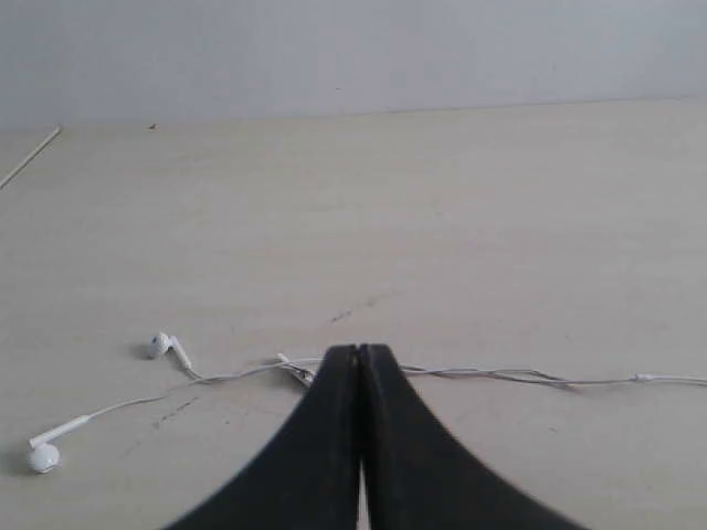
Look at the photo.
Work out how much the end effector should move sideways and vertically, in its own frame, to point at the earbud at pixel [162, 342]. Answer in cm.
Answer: left by 12.7 centimeters / down by 11.9 centimeters
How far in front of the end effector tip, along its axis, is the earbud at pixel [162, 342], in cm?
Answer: 21.4 centimeters
